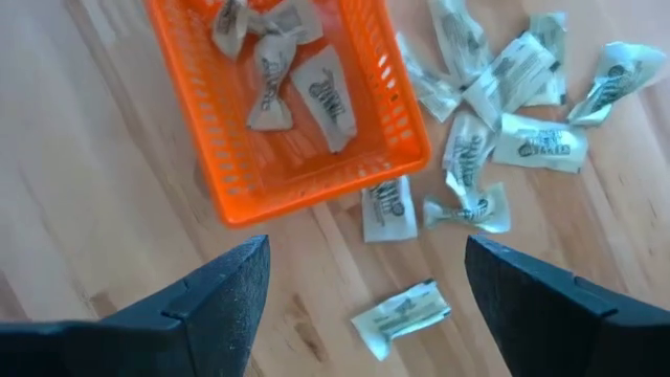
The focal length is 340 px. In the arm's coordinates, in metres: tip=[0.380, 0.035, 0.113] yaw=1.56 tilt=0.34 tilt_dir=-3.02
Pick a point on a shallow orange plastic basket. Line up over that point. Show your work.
Shallow orange plastic basket: at (403, 148)
Spot straight below the gripper: (365, 213)
Offset right in the picture ≈ 0.022 m
Offset up in the picture ≈ 0.040 m
Picture right, in the arm's axes = (cos(yaw), sin(yaw)) = (cos(1.56), sin(1.56)) = (0.011, 1.000)
Picture up, in the arm's axes = (-sin(yaw), cos(yaw)) = (-1.000, 0.011)
Move = offset right × picture right + offset up × picture up = 0.022 × (0.011, 1.000) + 0.040 × (-1.000, 0.011) = (-0.040, 0.022) m
Goal = tip + move = (0.380, 0.035) + (-0.040, 0.022) = (0.340, 0.057) m
Distance to move = √((-0.040)² + 0.022²) = 0.046 m
Lined up before the move (within 0.02 m)? 0.046 ≥ 0.02, so no
